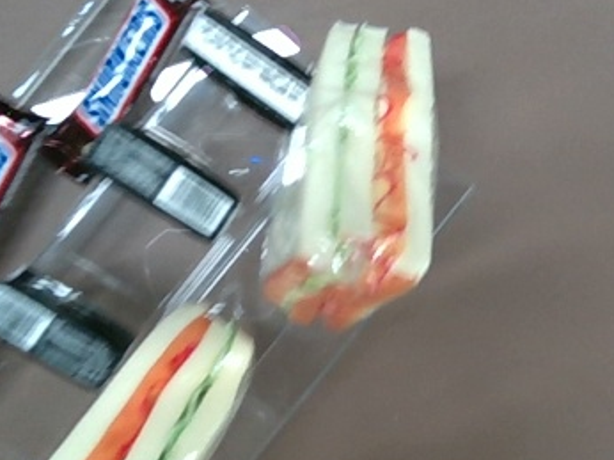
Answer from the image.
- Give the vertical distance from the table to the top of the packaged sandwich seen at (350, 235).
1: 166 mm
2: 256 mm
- 2
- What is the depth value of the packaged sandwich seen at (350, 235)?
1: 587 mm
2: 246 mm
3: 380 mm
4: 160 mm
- 2
